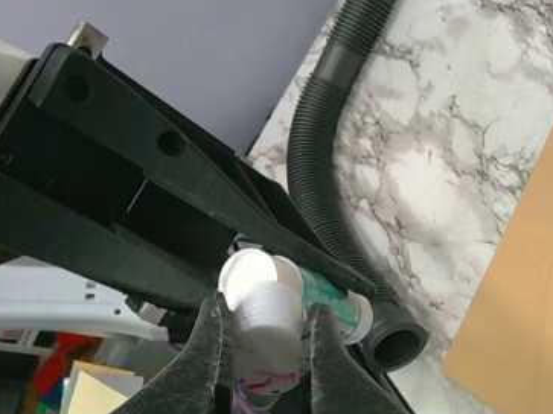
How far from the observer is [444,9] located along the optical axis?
0.57 m

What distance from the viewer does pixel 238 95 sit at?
2.572 feet

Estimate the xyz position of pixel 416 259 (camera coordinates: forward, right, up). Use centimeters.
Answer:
(51.5, 12.3, -4.6)

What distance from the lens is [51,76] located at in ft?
0.61

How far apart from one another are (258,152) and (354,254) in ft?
0.87

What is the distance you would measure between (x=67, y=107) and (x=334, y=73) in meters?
0.47

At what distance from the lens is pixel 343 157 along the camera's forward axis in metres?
0.63

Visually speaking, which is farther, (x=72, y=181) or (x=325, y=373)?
(x=72, y=181)

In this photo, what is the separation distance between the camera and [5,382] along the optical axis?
273.7cm

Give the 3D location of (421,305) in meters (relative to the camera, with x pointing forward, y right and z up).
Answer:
(0.497, 0.123, -0.083)

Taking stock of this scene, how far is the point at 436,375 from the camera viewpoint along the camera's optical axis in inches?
18.35

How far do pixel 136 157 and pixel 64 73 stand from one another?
32mm

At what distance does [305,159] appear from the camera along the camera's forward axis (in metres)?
0.62

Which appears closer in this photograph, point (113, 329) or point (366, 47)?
point (113, 329)

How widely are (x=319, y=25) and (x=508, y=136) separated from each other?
14.52 inches

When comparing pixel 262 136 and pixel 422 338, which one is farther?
pixel 262 136

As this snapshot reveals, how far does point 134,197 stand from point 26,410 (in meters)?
2.75

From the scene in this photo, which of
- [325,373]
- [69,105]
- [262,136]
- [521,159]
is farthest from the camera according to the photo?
[262,136]

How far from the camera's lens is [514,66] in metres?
0.49

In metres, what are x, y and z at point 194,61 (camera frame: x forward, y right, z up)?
(0.740, -0.099, 0.176)

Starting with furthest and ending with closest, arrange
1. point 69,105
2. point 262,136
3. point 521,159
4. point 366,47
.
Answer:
1. point 262,136
2. point 366,47
3. point 521,159
4. point 69,105

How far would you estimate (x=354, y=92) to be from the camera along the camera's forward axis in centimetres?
64.4

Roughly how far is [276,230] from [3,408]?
2.90 meters
